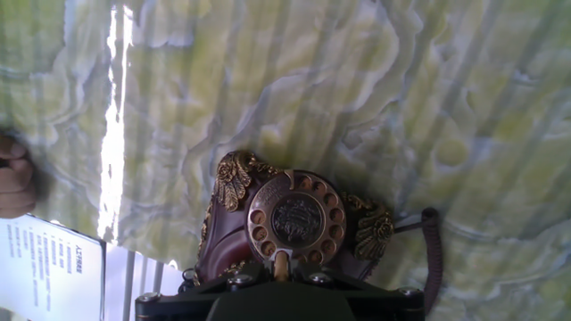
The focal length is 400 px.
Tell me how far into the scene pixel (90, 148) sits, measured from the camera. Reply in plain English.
Pixel (90, 148) is at a depth of 46 cm.

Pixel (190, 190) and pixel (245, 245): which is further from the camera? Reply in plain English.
Of pixel (190, 190) and pixel (245, 245), the one sitting further away is pixel (190, 190).

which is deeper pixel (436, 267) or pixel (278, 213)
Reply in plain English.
Out of pixel (436, 267) and pixel (278, 213), the one further from the camera is pixel (436, 267).

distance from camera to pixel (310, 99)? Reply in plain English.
Pixel (310, 99) has a depth from the camera of 37 cm.

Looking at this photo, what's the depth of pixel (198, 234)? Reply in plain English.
From the viewpoint of this photo, pixel (198, 234) is 48 cm away.

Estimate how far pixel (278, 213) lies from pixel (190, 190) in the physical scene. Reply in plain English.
The estimated distance from pixel (278, 213) to pixel (190, 190) is 16 cm.

